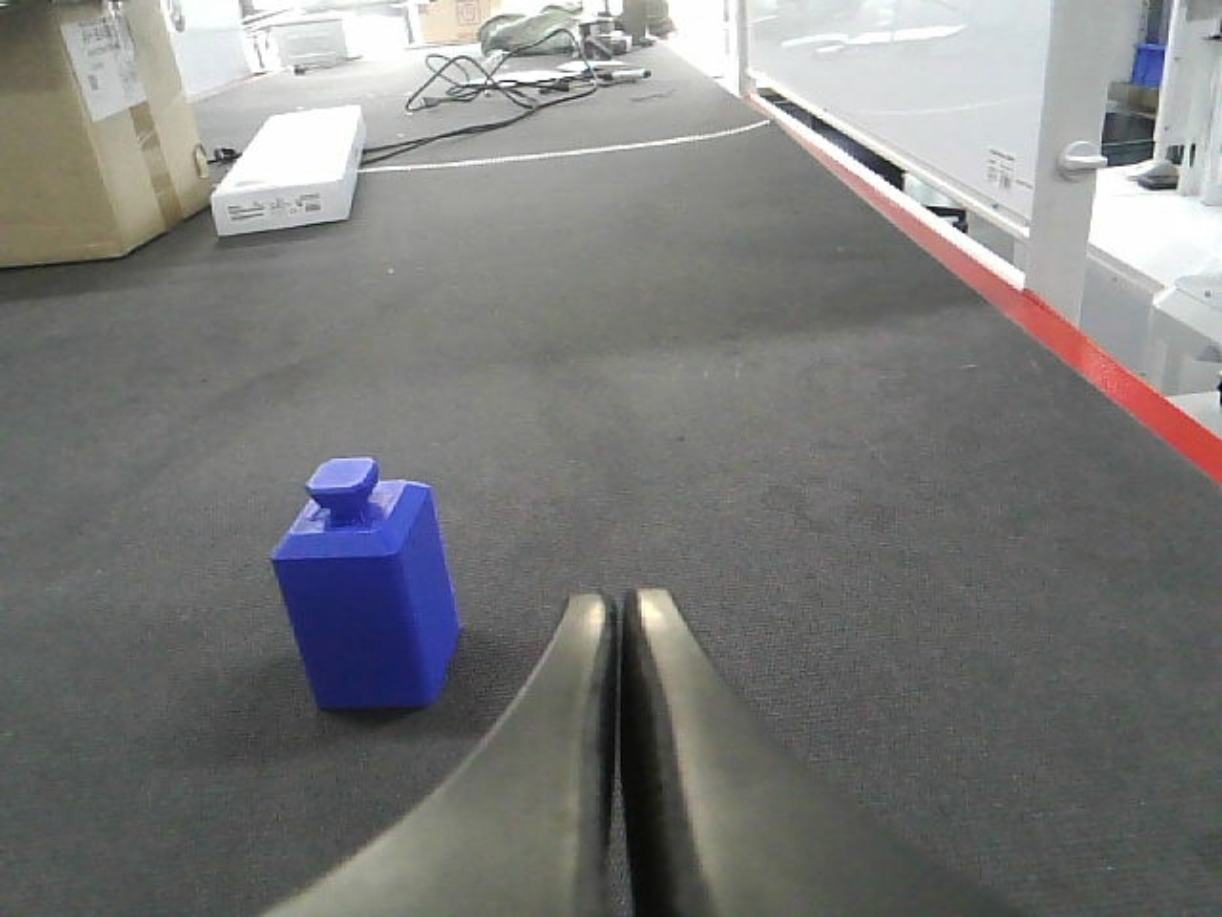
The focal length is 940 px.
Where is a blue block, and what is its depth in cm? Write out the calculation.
Position in the image: (363, 574)
Edge pixels: (337, 458), (389, 705)
Size in the image = sqrt((389 - 337)**2 + (705 - 458)**2) = 252 px
Physical size ~ 9.2 cm
Distance = focal length * physical size / size in the image = 940 * 9.2 / 252 = 34.3 cm
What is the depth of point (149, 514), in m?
0.498
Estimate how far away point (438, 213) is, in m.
1.045
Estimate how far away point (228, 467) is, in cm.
53.7
